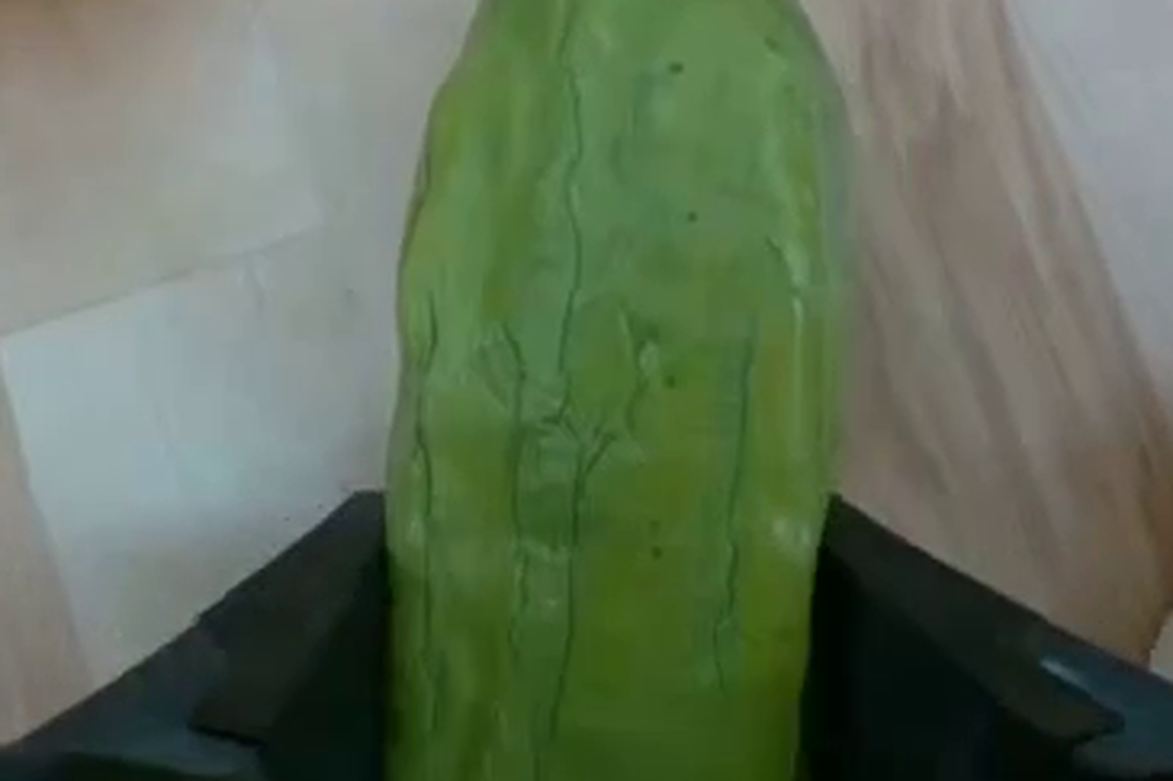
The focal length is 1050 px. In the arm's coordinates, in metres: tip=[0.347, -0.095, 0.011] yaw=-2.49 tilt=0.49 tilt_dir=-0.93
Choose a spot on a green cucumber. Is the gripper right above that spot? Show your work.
Green cucumber: pixel (615, 355)
Going straight down, the gripper lands at: (587, 544)
Error right in the picture: about -0.001 m
Error up in the picture: about 0.016 m
Picture right, in the arm's axes = (cos(yaw), sin(yaw)) = (cos(-2.49), sin(-2.49)) = (-0.795, -0.606)
Picture up, in the arm's axes = (-sin(yaw), cos(yaw)) = (0.606, -0.795)
Move = error right * picture right + error up * picture up = -0.001 * (-0.795, -0.606) + 0.016 * (0.606, -0.795) = (0.010, -0.012) m
Goal = tip + move = (0.347, -0.095) + (0.010, -0.012) = (0.357, -0.107) m
Length of the move = sqrt(0.010^2 + (-0.012)^2) = 0.016 m
Lined up (within 0.02 m)? 0.016 < 0.02, so yes
